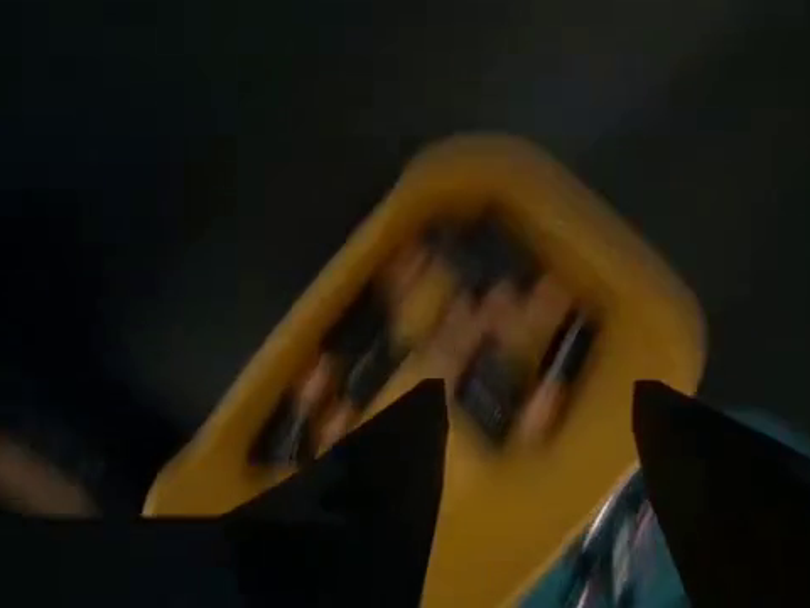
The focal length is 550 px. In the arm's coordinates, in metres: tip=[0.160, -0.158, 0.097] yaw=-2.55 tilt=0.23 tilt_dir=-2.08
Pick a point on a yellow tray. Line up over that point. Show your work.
Yellow tray: at (523, 495)
Going straight down, the gripper lands at: (463, 302)
Error right in the image ≈ 0.015 m
Error up in the image ≈ -0.063 m
Image right, in the arm's axes = (cos(yaw), sin(yaw)) = (cos(-2.55), sin(-2.55)) = (-0.830, -0.558)
Image up, in the arm's axes = (-sin(yaw), cos(yaw)) = (0.558, -0.830)
Move = error right · image right + error up · image up = 0.015 · (-0.830, -0.558) + (-0.063) · (0.558, -0.830) = (-0.048, 0.044) m
Target = tip + move = (0.160, -0.158) + (-0.048, 0.044) = (0.112, -0.114) m
Distance to move = √((-0.048)² + 0.044²) = 0.065 m
Lined up to begin with (within 0.02 m)? 0.065 ≥ 0.02, so no
